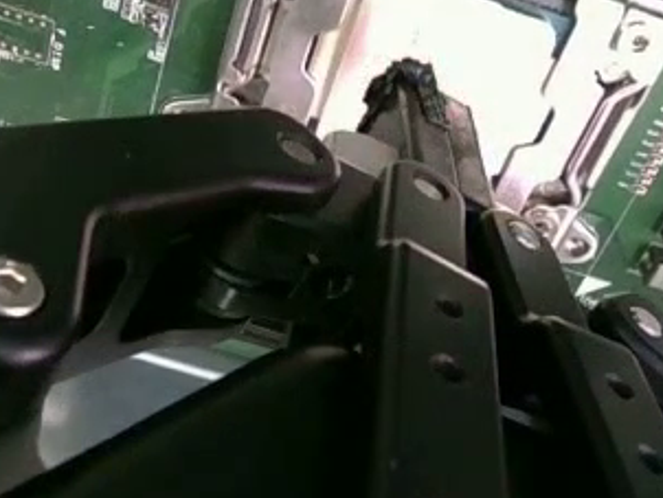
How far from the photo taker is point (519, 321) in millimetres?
109

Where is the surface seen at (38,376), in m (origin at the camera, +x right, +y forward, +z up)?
(-0.025, 0.074, -0.011)

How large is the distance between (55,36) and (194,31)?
3.0cm

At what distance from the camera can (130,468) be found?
0.232 ft

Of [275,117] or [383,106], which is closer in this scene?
[275,117]

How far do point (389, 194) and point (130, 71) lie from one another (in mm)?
92

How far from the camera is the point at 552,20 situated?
0.549 ft

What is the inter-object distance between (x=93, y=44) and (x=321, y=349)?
117mm

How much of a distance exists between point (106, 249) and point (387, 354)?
3.1 centimetres

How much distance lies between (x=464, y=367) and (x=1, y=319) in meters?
0.043

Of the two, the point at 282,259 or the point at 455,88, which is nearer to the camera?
the point at 282,259

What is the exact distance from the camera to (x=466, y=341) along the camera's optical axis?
9.1 centimetres

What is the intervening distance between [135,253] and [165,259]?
0.035ft

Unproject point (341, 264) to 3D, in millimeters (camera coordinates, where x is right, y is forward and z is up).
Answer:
(1, 113, -2)

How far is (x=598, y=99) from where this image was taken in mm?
177

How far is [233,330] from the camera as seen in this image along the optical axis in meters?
0.114

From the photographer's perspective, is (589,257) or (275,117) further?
(589,257)

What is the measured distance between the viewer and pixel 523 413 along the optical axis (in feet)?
0.329

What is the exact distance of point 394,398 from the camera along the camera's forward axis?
0.257 feet

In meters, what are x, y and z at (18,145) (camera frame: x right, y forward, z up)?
(-0.033, 0.091, 0.011)

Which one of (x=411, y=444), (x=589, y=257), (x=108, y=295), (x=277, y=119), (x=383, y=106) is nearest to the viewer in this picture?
(x=411, y=444)

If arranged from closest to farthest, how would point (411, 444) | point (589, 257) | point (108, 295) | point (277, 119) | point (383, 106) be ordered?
point (411, 444), point (108, 295), point (277, 119), point (383, 106), point (589, 257)

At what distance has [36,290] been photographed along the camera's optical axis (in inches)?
3.00
